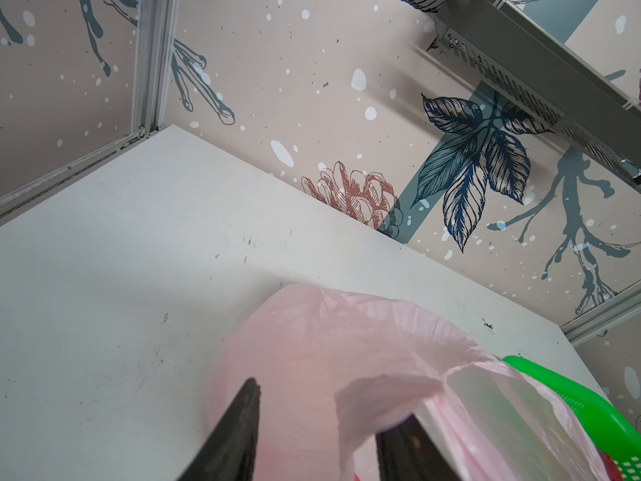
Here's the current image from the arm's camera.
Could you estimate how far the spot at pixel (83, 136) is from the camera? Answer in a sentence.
The spot at pixel (83, 136) is at a depth of 42.9 centimetres.
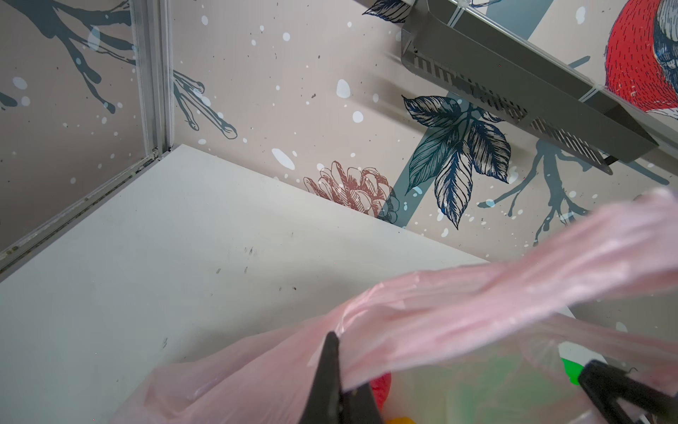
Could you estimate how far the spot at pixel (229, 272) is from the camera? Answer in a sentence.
The spot at pixel (229, 272) is at a depth of 37.8 centimetres.
